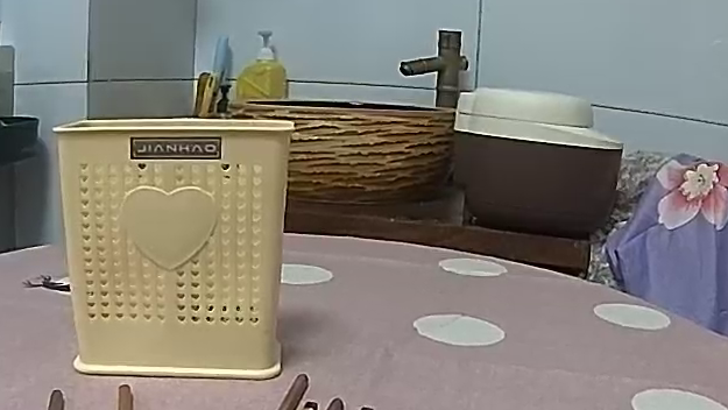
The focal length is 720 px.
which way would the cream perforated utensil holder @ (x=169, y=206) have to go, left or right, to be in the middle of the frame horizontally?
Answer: right
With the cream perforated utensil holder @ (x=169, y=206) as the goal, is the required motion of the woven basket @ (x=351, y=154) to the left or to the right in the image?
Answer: left
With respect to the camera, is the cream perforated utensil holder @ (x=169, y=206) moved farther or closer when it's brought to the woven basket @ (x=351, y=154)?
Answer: farther
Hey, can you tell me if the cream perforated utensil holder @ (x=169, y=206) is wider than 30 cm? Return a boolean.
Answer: False
